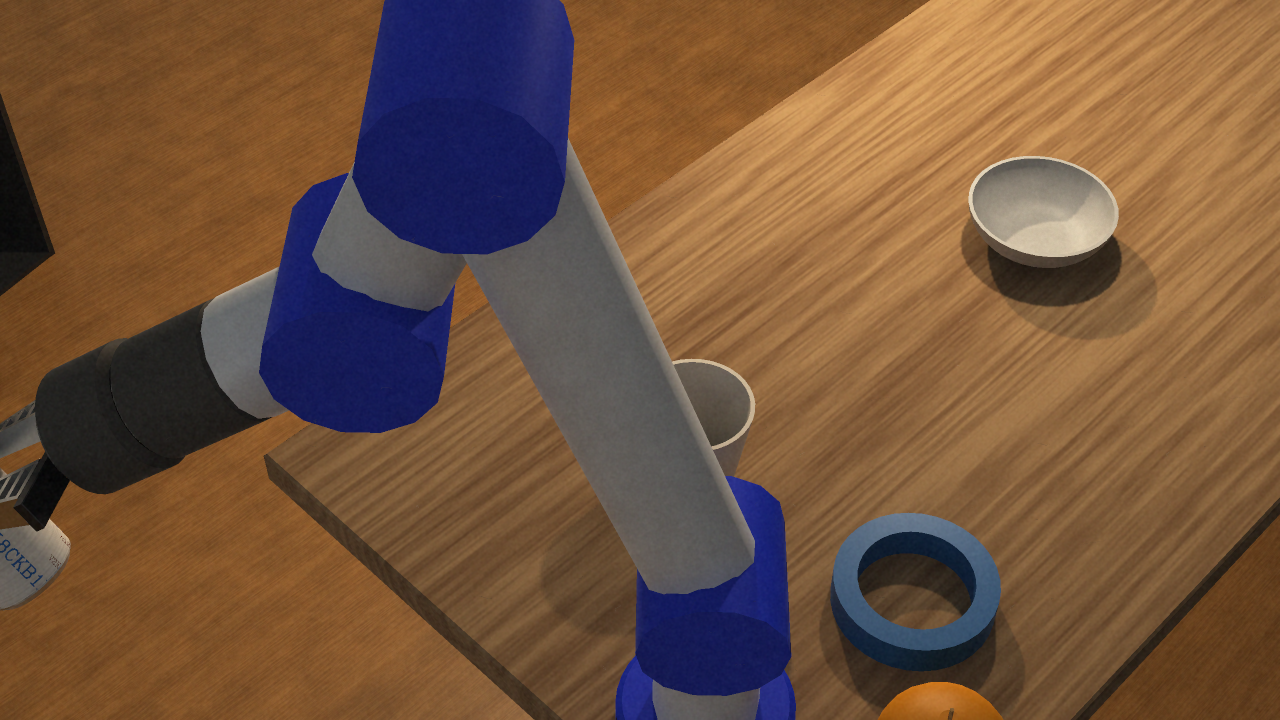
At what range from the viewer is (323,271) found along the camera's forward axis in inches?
30.40

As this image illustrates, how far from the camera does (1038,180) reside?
138.7 centimetres

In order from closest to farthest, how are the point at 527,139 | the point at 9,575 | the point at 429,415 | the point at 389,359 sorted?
the point at 527,139 < the point at 389,359 < the point at 9,575 < the point at 429,415

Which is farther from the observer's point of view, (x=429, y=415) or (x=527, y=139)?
(x=429, y=415)

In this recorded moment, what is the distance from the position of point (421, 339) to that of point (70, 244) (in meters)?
1.787

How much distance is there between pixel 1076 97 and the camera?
148.5cm

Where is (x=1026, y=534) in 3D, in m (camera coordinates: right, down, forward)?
(0.260, 0.117, 1.176)

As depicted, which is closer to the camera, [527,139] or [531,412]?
[527,139]

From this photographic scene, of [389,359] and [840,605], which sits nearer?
[389,359]

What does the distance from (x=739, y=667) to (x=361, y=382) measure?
0.280 metres

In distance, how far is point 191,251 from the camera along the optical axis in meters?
2.402

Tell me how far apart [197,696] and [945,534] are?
1.075 metres

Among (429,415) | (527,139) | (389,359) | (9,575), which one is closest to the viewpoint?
(527,139)

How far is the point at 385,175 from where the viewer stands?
0.682 m

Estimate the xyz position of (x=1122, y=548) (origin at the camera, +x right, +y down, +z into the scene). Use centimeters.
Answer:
(32.2, 12.6, 116.9)

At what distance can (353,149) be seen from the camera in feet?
8.351

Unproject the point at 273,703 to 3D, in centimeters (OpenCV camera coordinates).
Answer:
(-40.3, 37.8, 192.5)

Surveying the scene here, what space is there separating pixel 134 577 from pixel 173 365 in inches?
51.14

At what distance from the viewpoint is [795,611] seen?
1.134 meters

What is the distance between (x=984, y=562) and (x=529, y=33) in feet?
1.888

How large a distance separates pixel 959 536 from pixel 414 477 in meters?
0.372

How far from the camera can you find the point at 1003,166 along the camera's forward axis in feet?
4.519

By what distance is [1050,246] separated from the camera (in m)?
1.357
